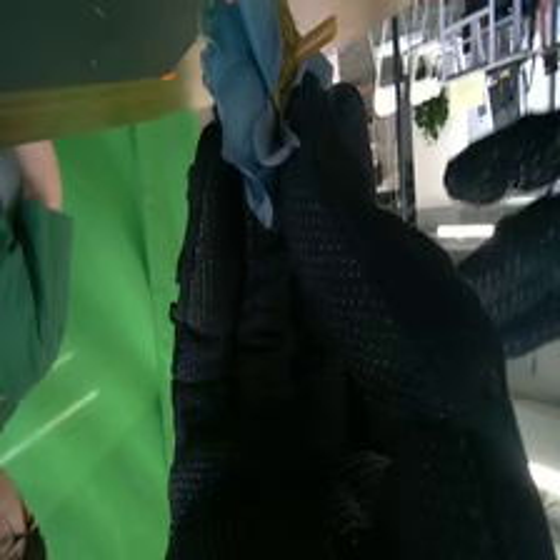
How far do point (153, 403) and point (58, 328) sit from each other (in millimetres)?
616

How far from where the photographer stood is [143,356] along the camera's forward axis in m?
1.229

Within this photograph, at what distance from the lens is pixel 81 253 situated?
40.85 inches

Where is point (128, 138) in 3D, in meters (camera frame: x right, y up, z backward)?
(-0.620, 0.316, -1.130)

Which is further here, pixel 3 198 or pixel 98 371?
pixel 98 371

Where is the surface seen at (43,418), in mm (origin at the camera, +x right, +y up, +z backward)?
(-873, -289, -1023)

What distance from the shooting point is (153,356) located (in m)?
1.249

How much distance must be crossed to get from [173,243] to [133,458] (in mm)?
569

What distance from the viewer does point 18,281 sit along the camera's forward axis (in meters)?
0.642

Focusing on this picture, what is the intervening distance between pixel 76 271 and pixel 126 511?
25.14 inches

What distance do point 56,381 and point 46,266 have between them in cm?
48.7

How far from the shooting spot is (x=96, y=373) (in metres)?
1.125

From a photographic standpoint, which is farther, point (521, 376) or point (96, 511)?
point (521, 376)

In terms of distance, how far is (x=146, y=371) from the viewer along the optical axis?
124.7 cm

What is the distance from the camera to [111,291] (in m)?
1.117

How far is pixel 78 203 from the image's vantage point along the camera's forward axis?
102.0 centimetres
